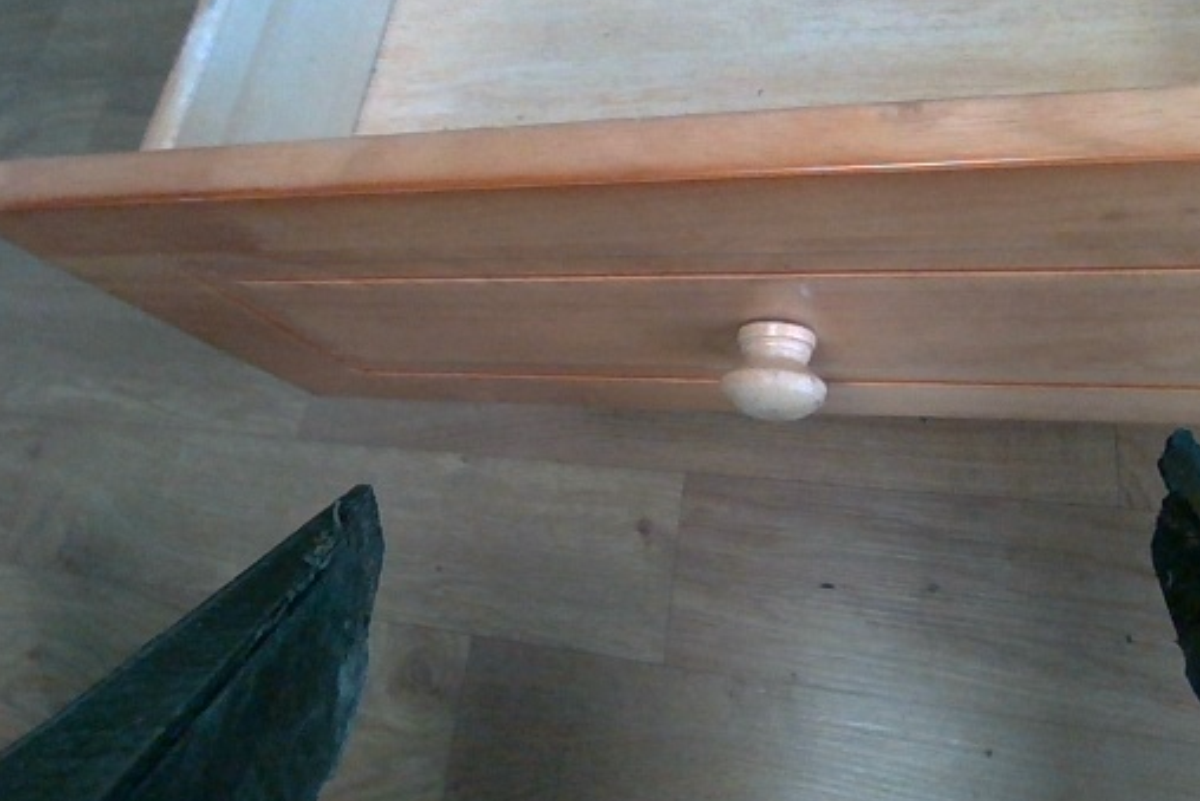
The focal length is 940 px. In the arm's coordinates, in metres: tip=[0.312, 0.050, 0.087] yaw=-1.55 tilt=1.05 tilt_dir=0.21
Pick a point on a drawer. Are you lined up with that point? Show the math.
Drawer: at (983, 53)
Going straight down, the gripper lands at: (945, 748)
Gap right in the picture ≈ 0.047 m
Gap up in the picture ≈ 0.174 m
Picture right, in the arm's axes = (cos(yaw), sin(yaw)) = (cos(-1.55), sin(-1.55)) = (0.021, -1.000)
Picture up, in the arm's axes = (-sin(yaw), cos(yaw)) = (1.000, 0.021)
Move = gap right × picture right + gap up × picture up = 0.047 × (0.021, -1.000) + 0.174 × (1.000, 0.021) = (0.175, -0.043) m
Goal = tip + move = (0.312, 0.050) + (0.175, -0.043) = (0.487, 0.007) m
Length of the move = √(0.175² + (-0.043)²) = 0.180 m
Lined up (within 0.02 m)? 0.180 ≥ 0.02, so no
